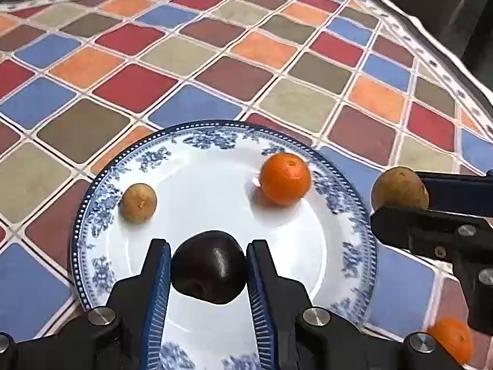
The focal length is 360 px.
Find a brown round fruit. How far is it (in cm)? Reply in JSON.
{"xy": [139, 201], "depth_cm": 24.5}
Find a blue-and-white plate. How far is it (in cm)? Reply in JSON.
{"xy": [200, 167], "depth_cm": 29.2}
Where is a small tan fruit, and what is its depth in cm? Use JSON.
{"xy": [397, 185], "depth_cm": 14.0}
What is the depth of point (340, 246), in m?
0.25
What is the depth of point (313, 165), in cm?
29.2
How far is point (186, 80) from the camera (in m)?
0.38
